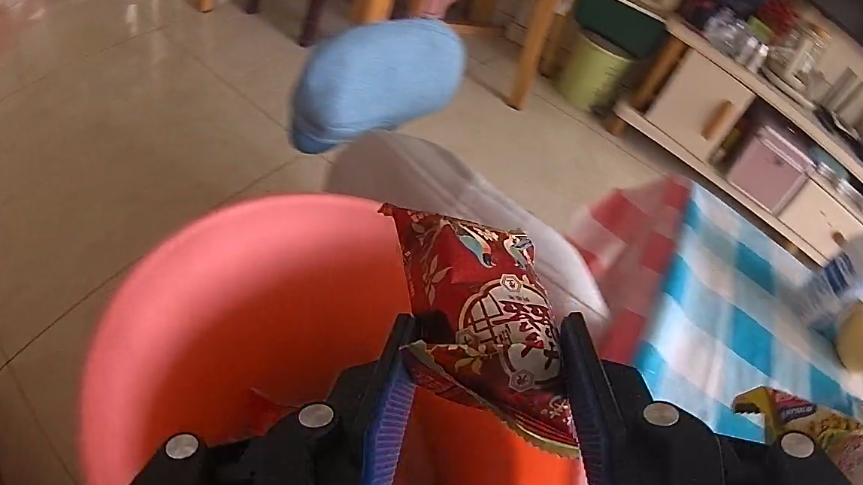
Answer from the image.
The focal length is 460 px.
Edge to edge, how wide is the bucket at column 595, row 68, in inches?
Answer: It's about 7.7 inches across.
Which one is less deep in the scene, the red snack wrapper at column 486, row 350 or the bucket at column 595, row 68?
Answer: The red snack wrapper is nearer.
